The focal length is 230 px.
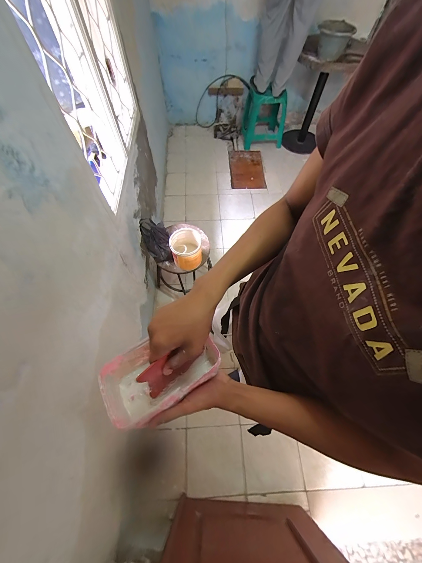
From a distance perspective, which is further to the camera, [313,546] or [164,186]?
[164,186]

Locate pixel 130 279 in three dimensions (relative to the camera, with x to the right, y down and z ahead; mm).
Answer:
(-400, -11, 1135)

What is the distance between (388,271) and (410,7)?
201mm

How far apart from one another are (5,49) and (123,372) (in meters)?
0.65

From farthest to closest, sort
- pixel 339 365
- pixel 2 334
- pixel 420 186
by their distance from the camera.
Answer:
pixel 2 334, pixel 339 365, pixel 420 186

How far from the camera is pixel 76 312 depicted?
26.34 inches

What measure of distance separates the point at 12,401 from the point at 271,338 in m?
0.51

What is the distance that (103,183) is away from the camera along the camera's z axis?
0.99 m

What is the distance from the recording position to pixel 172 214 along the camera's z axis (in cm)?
202.7

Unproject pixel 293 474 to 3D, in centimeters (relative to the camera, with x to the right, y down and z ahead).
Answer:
(42.7, 100.4, 118.2)

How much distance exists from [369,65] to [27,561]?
99.1 centimetres

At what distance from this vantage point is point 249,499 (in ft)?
3.73

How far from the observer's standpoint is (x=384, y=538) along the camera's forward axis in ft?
3.65

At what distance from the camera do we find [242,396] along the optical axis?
15.05 inches

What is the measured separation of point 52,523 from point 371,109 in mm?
970

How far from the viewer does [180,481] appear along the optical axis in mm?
1187

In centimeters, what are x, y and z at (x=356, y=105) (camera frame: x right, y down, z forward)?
(14.0, -16.9, 21.9)

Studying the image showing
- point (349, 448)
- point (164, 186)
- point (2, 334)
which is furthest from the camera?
point (164, 186)

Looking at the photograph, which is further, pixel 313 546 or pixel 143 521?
pixel 143 521

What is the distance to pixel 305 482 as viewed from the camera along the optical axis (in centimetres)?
115.8

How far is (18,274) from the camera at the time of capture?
0.47 m

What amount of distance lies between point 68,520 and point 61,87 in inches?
70.16

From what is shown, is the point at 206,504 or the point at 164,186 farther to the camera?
the point at 164,186
